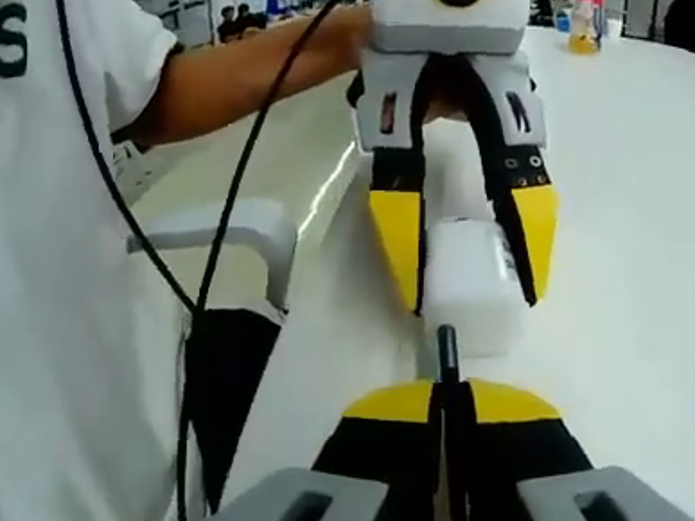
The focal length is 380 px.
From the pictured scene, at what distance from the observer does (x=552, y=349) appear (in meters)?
0.134

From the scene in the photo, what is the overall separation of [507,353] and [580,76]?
0.562m

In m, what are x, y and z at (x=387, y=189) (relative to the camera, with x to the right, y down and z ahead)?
(0.016, -0.028, 0.150)

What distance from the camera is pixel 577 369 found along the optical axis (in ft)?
0.403

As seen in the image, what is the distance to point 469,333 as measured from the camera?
0.132m

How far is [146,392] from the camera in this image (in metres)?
0.243

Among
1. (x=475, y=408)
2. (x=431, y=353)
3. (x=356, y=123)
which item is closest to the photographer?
(x=475, y=408)

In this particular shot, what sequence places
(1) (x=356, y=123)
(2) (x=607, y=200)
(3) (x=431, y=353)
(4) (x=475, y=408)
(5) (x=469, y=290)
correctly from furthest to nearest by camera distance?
(2) (x=607, y=200), (1) (x=356, y=123), (3) (x=431, y=353), (5) (x=469, y=290), (4) (x=475, y=408)

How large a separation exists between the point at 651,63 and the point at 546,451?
3.266 feet

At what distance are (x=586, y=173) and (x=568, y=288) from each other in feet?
0.432

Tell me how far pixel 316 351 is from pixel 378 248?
0.232 feet

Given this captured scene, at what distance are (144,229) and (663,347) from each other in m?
0.531

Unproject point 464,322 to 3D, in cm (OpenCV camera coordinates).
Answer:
(4.1, 2.3, 12.9)

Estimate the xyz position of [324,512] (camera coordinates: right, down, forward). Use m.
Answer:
(-0.008, 0.048, 0.061)

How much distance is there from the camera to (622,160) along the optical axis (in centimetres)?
24.1

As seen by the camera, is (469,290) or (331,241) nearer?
(469,290)

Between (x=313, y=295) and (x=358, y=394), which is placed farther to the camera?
(x=313, y=295)

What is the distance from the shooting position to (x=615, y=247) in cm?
16.9

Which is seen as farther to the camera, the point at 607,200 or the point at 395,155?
the point at 607,200

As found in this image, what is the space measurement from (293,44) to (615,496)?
12.34 inches

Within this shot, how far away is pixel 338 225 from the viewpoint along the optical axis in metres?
0.226

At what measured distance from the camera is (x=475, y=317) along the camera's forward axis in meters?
0.127

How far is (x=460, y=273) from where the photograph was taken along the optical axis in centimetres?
13.1
